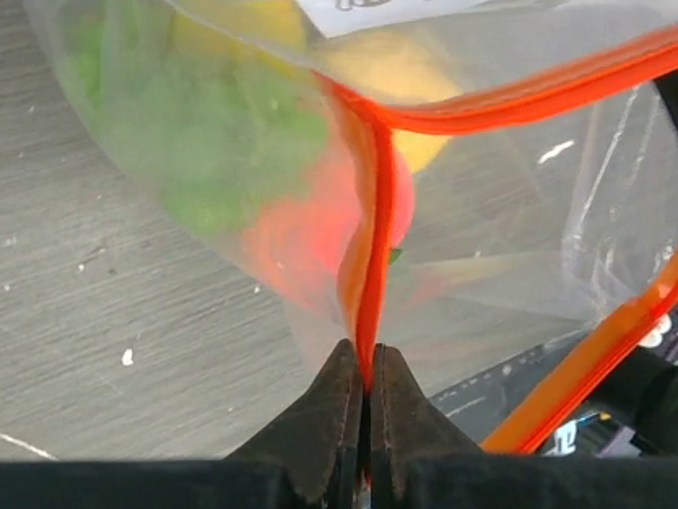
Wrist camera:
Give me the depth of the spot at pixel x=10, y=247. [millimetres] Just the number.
310
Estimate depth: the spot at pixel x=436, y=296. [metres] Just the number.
0.436
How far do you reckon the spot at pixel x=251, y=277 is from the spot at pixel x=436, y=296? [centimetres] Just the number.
13.6
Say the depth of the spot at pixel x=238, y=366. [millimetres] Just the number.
384
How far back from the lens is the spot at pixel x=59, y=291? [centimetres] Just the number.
32.6
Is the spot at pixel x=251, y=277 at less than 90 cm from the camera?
Yes
